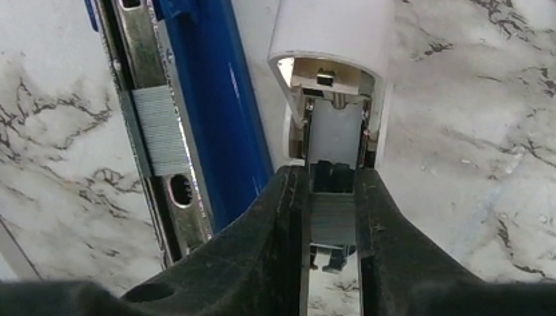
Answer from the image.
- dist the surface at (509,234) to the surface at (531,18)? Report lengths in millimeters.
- It comes to 69 mm.
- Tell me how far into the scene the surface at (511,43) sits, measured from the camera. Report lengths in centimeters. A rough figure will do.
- About 16 cm from the camera.
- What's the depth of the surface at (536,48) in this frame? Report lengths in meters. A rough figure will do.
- Estimated at 0.15 m.
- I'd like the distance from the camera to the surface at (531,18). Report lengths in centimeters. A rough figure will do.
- Estimated at 15 cm.
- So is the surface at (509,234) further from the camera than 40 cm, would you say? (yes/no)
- No
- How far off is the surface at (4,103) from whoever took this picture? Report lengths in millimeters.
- It's 197 mm away.
